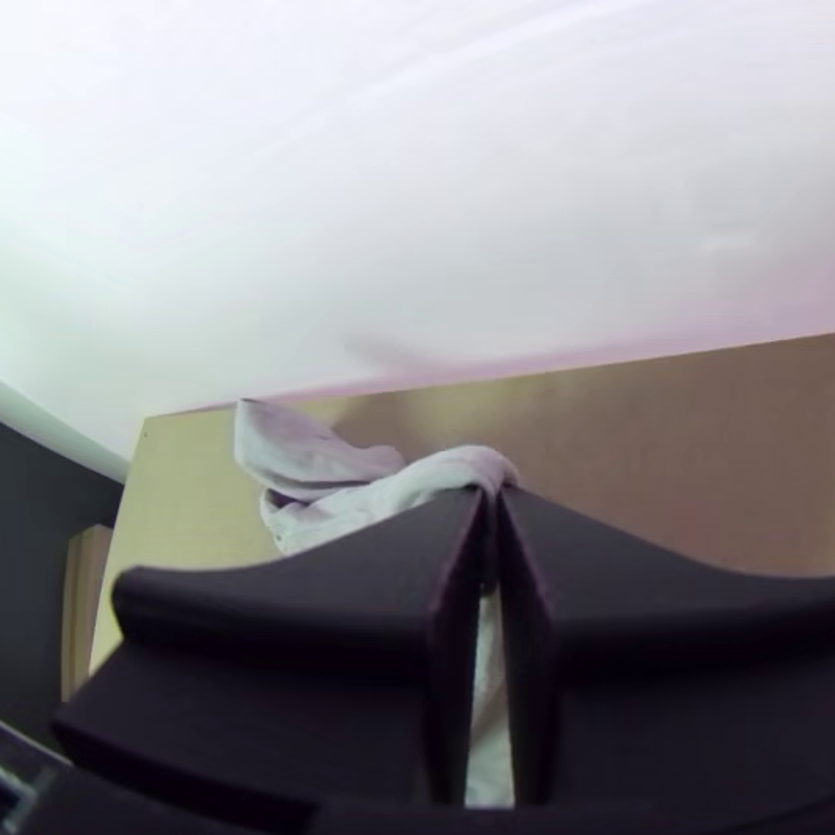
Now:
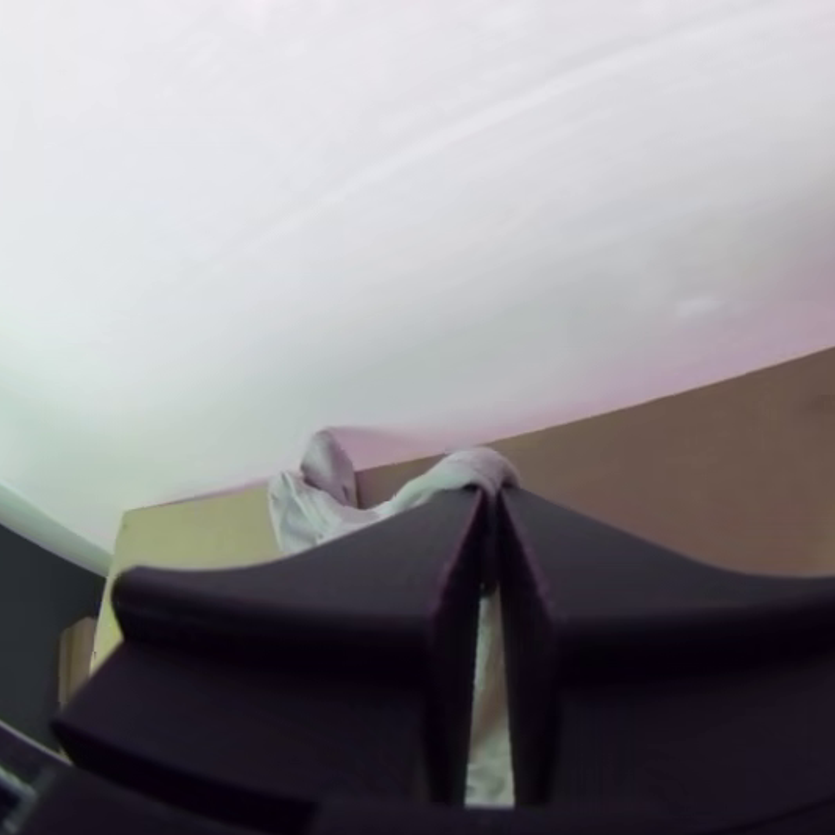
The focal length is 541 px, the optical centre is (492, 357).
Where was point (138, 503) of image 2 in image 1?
[161, 409]
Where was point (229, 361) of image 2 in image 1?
[296, 247]
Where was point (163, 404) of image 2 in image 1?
[204, 300]
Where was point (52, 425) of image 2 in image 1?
[68, 324]
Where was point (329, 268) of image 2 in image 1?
[456, 135]
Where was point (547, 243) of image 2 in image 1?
[732, 139]
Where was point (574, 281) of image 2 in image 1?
[747, 188]
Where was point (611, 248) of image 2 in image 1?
[798, 157]
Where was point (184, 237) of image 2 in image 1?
[261, 85]
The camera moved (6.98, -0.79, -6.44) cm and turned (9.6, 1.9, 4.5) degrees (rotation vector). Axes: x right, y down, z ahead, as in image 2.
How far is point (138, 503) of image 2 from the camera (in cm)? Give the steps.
Match in image 1: (161, 409)
Lens distortion: too large to triangulate
Depth by eye: about 65.4 cm
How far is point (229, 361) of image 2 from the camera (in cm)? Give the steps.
Match in image 1: (296, 247)
Lens distortion: too large to triangulate
Depth by eye: about 39.9 cm
